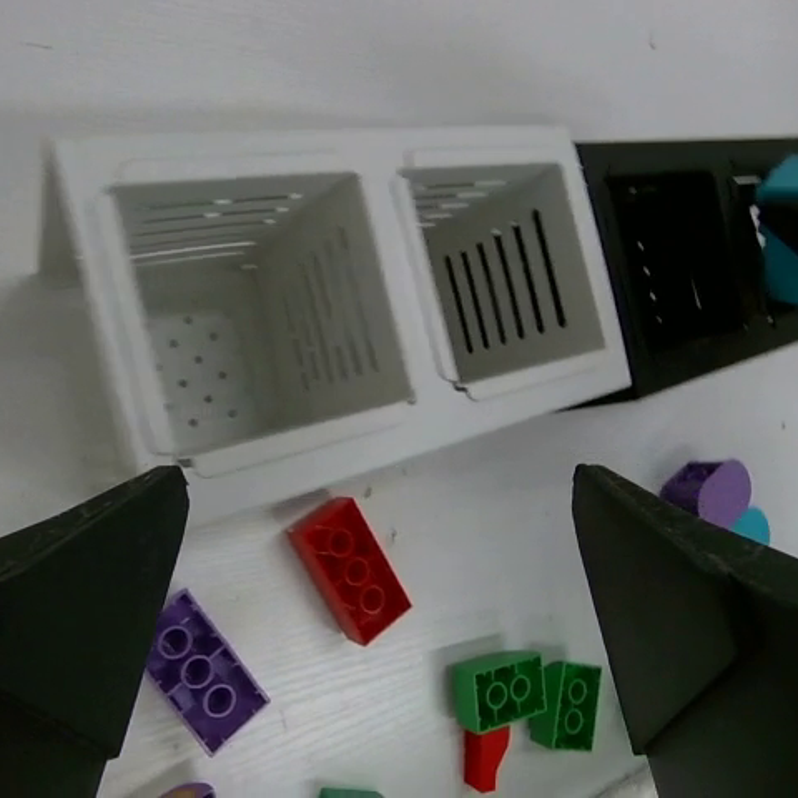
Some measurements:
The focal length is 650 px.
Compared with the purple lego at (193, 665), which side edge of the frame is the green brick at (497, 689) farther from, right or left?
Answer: left
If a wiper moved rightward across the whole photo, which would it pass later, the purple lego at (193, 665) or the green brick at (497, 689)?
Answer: the green brick
